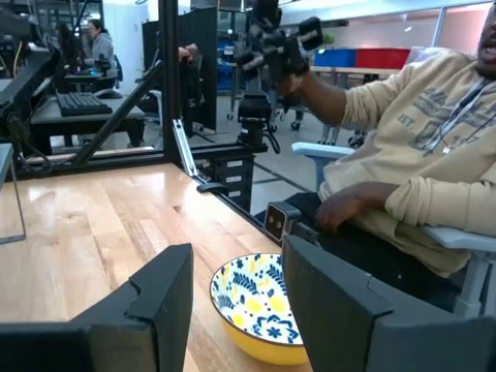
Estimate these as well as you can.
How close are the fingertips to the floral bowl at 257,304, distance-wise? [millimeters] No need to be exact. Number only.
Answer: 251
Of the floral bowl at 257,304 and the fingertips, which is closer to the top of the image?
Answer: the fingertips
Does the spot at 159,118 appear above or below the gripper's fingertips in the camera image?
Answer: above
